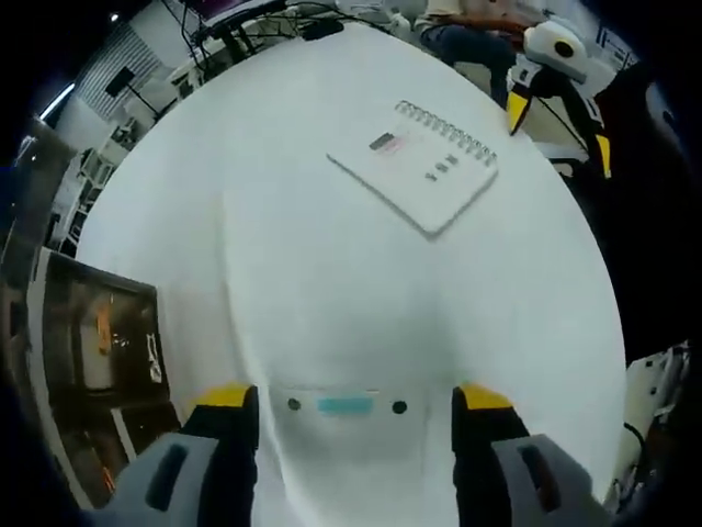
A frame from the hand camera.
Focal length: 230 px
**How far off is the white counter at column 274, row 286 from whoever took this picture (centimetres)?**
The distance from the camera to the white counter at column 274, row 286 is 15.5 cm.

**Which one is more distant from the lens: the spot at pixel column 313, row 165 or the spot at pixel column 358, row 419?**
Of the spot at pixel column 313, row 165 and the spot at pixel column 358, row 419, the more distant from the viewpoint is the spot at pixel column 313, row 165.

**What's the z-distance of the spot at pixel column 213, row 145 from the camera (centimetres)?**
The estimated depth of the spot at pixel column 213, row 145 from the camera is 21.6 cm.

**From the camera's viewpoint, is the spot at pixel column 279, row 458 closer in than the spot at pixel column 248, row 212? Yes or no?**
yes

